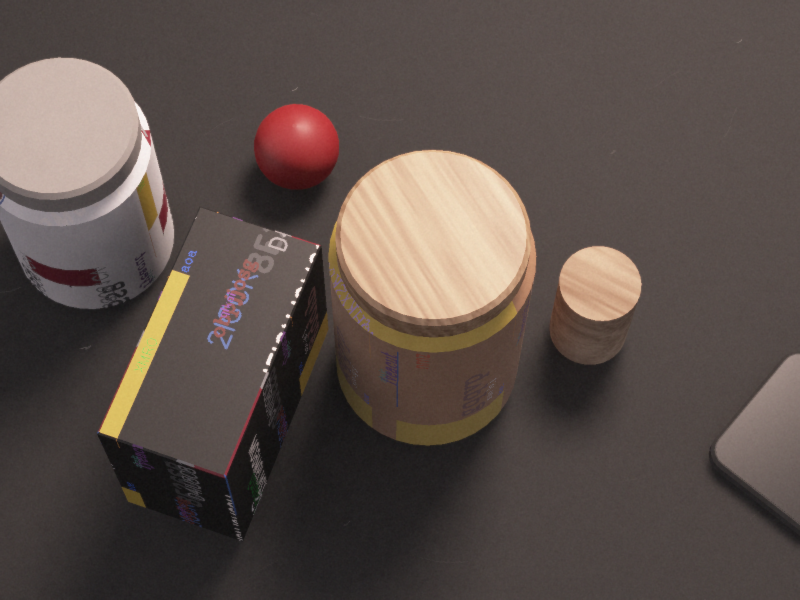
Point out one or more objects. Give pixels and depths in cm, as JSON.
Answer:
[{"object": "box", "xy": [218, 373], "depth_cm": 68.3}, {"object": "jar", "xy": [430, 295], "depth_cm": 64.8}]

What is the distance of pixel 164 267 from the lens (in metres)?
0.793

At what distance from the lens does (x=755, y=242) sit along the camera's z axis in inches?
31.79

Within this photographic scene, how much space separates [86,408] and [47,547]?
0.214 feet

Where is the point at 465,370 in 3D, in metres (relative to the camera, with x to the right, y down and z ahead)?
(0.026, 0.028, 0.684)

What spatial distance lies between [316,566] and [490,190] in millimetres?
189

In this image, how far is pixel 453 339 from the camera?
65.9 centimetres

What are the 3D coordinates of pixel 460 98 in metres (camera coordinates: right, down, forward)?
(0.029, -0.098, 0.838)

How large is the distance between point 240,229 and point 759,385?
24.4 cm

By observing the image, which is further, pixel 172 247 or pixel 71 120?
pixel 172 247

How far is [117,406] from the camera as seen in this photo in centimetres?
67.7

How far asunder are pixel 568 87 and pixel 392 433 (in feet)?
0.665

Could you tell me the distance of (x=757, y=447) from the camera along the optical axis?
757 millimetres

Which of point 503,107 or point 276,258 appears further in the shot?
point 503,107

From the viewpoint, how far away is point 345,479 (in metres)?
0.759

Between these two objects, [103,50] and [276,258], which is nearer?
[276,258]

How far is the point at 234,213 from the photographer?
31.97 inches

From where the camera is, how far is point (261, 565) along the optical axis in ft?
2.438
